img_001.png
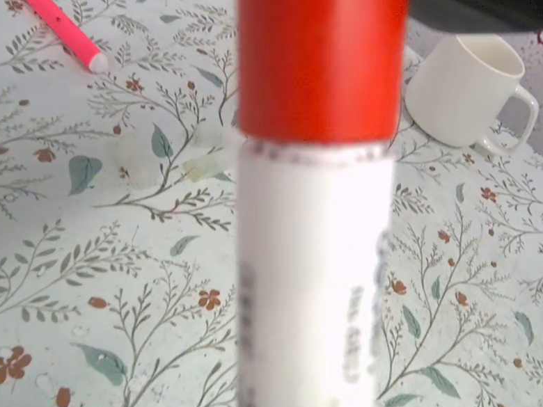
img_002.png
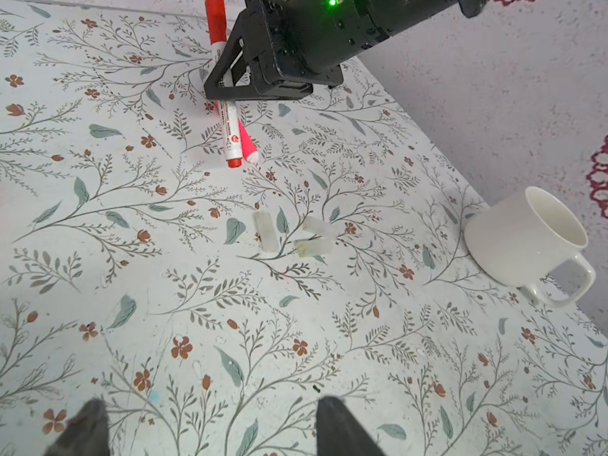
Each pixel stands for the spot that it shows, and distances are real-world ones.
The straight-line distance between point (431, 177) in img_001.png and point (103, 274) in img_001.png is 305 millimetres.
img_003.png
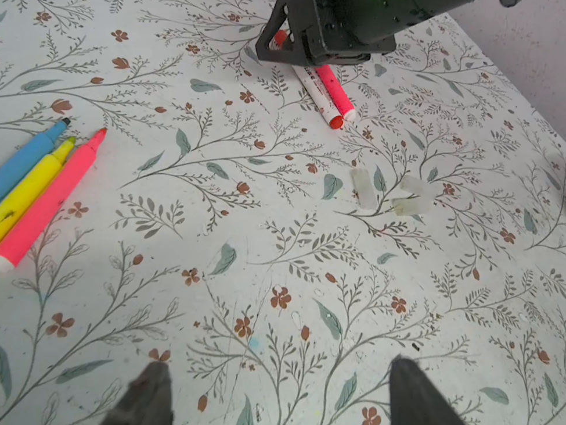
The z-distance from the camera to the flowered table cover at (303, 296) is 312 millimetres.
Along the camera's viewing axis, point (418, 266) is 366 millimetres out.
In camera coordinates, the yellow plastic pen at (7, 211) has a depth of 254 millimetres.
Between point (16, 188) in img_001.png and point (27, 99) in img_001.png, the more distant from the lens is point (27, 99) in img_001.png.
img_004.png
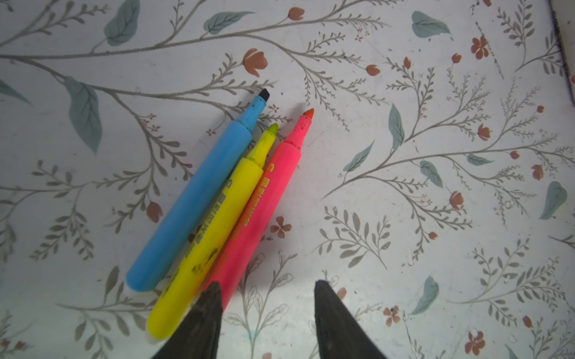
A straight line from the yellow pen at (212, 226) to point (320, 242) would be 67 millimetres long.
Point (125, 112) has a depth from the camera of 113 millimetres.
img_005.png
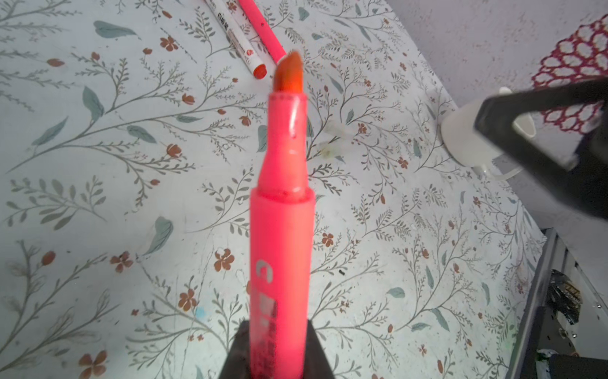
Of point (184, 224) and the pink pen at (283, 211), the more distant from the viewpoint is point (184, 224).
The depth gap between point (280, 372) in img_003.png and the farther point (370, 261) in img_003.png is 70 millimetres.
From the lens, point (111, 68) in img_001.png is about 382 millimetres away.
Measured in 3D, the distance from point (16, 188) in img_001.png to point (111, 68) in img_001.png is 132 millimetres.
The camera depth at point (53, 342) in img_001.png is 244 millimetres.
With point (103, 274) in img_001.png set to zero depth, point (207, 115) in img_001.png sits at 111 millimetres.
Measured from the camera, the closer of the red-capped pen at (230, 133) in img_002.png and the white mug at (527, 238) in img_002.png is the red-capped pen.
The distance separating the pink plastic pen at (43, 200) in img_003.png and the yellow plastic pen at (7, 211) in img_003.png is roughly 21 millimetres.
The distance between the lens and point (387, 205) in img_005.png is 313 millimetres.
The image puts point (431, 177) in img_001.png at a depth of 441 millimetres.
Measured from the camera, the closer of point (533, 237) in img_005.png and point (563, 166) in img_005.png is point (563, 166) in img_005.png.
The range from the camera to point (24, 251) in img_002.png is 244 millimetres.
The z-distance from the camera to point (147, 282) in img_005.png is 156 millimetres.
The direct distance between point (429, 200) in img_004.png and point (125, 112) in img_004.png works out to 199 millimetres.
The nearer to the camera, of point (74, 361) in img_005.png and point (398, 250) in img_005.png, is point (74, 361) in img_005.png.
